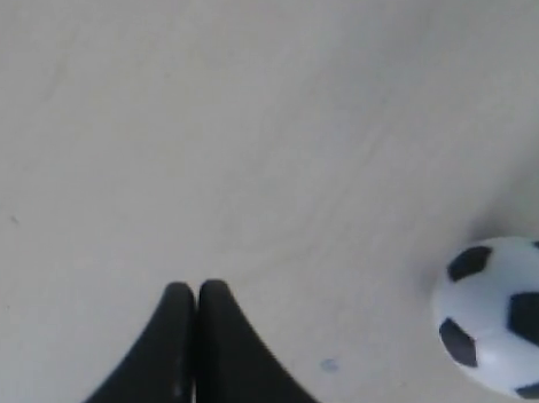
| the soccer ball at pixel <507, 317> depth (from camera) (centimeters) | 11.6 |
| fingertip-to-soccer ball at pixel <507, 317> lateral offset (centimeters) | right by 6.3 |
